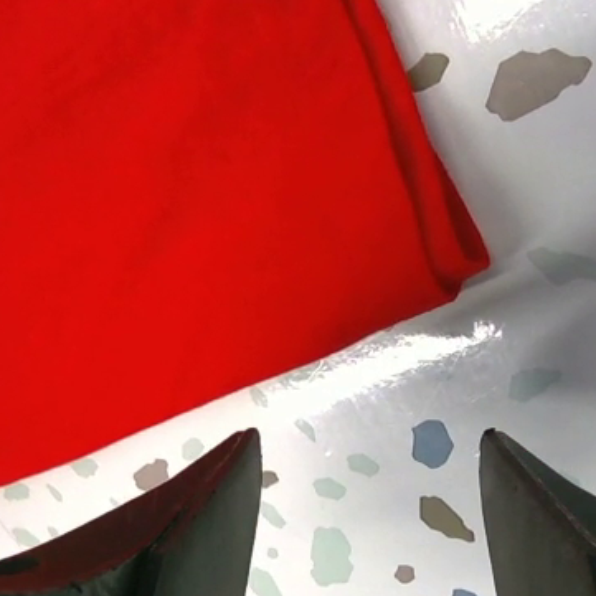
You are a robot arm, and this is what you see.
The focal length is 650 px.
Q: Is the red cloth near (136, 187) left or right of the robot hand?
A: Confirmed: left.
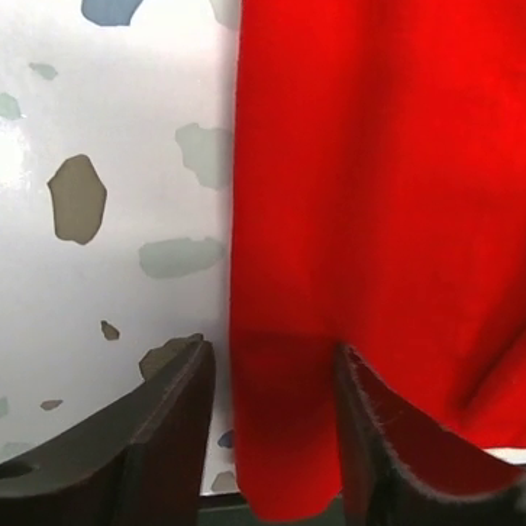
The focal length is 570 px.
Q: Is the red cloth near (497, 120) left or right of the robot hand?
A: Confirmed: right.
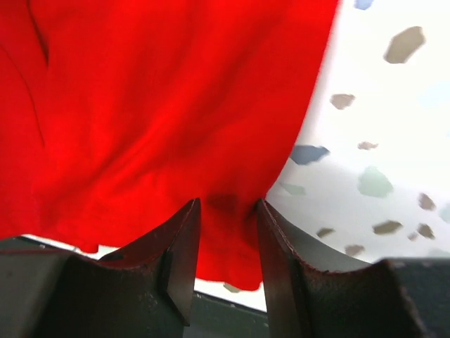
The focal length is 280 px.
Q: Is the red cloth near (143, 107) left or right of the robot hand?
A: Confirmed: left.
